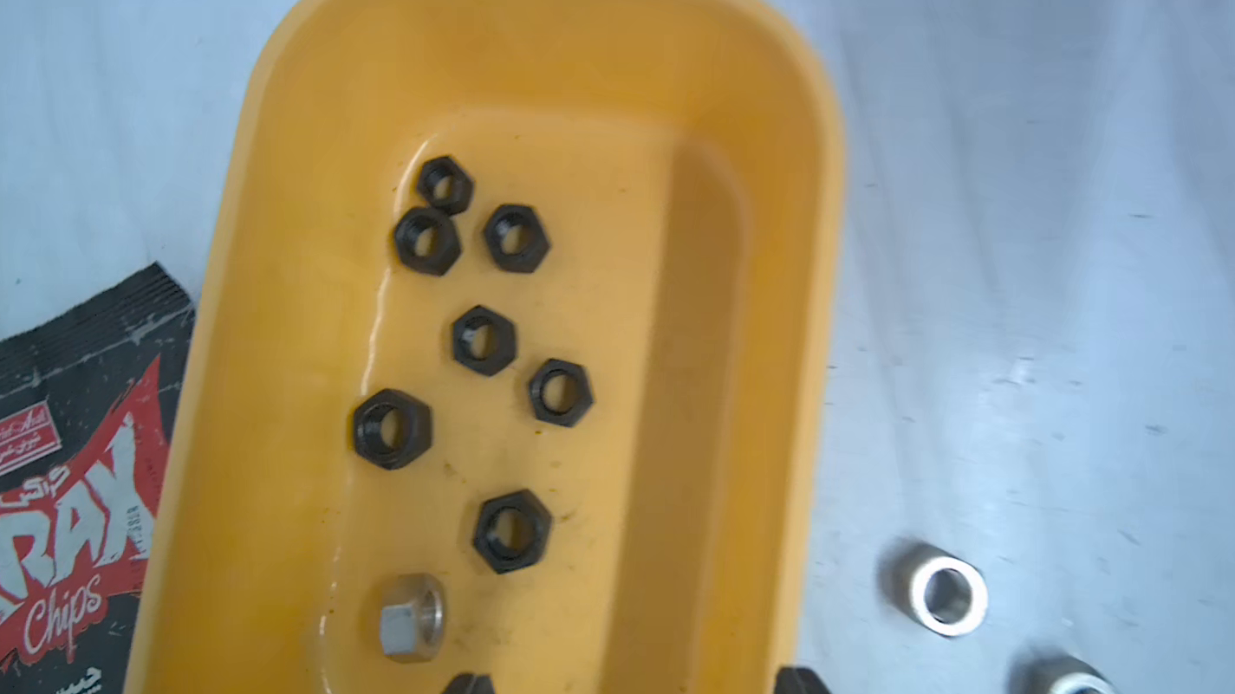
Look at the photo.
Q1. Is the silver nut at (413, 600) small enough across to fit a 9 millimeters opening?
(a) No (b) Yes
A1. (a)

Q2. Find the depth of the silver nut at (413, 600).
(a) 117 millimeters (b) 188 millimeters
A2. (b)

